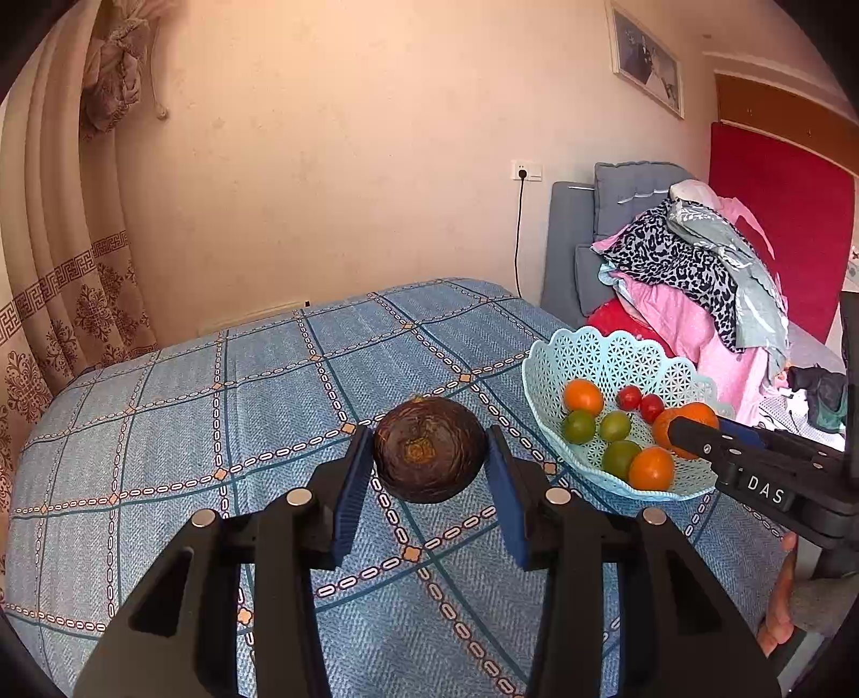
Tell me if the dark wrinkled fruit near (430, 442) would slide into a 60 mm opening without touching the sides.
yes
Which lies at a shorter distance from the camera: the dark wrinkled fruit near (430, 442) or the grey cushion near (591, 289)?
dark wrinkled fruit
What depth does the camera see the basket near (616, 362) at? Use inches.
12.6
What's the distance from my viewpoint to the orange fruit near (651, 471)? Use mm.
167
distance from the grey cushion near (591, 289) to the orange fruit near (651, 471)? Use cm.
139.0
